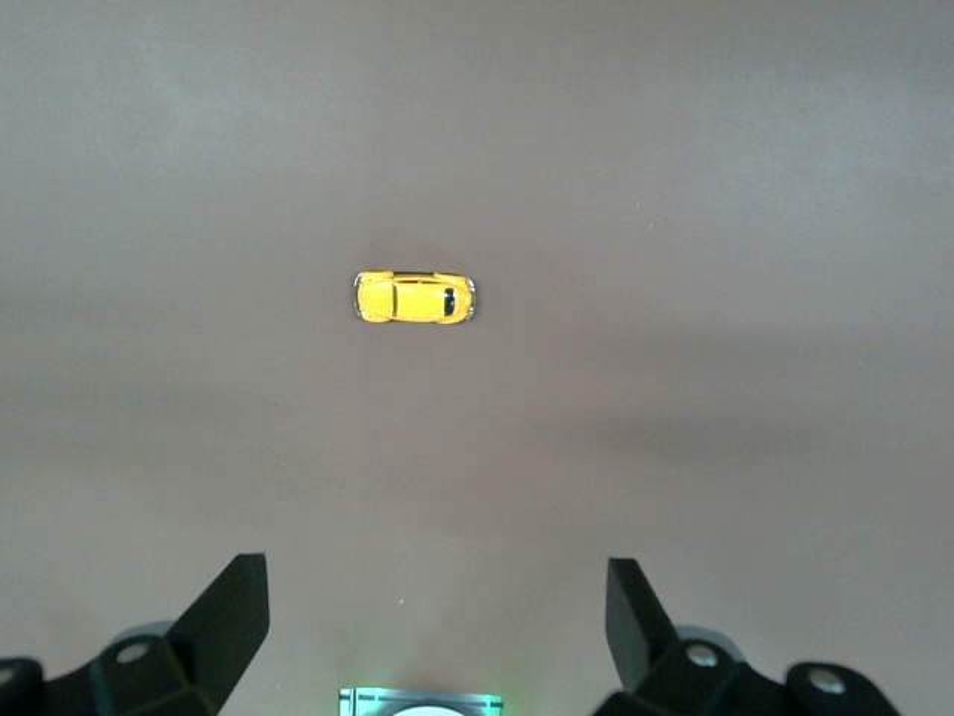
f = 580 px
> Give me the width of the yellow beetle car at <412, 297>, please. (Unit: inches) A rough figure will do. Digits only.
2
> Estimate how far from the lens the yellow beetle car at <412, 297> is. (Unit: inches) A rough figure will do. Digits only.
20
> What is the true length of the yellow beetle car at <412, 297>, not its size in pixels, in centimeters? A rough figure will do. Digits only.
11
